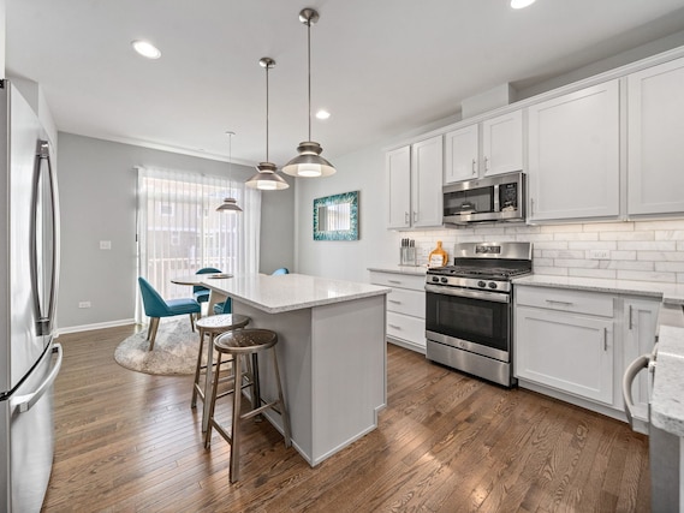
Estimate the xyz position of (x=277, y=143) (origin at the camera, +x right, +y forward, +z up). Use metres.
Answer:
(-0.98, 4.71, 1.70)

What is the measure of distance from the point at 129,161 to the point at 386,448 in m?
5.04

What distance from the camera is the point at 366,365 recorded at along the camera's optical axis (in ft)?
6.62

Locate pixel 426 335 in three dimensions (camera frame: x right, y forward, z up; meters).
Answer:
(0.86, 3.24, -0.81)

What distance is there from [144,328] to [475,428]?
170 inches

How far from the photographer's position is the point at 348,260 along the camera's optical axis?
5.25 meters

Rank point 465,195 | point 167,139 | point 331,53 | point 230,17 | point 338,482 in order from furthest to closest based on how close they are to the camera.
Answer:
point 167,139 → point 465,195 → point 331,53 → point 230,17 → point 338,482

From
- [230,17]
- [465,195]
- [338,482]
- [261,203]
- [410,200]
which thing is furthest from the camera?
[261,203]

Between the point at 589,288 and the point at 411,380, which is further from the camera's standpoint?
the point at 411,380

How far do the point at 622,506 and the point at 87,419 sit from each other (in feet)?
10.2

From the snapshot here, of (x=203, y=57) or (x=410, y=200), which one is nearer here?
(x=203, y=57)

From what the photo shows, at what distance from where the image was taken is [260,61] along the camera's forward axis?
260 centimetres

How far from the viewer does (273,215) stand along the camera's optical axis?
20.1 feet

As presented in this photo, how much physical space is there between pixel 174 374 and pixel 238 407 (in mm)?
1614

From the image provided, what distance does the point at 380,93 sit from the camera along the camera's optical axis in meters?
3.17

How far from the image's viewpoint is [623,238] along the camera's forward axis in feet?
8.29

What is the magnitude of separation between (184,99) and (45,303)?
2667 mm

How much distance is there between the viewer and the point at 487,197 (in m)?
3.00

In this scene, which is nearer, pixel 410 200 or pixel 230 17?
pixel 230 17

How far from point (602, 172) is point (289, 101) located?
2874mm

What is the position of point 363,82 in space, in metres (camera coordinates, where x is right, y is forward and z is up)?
(0.20, 2.95, 1.63)

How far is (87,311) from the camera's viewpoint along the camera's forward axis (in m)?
4.32

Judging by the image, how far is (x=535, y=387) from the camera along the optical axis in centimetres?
258
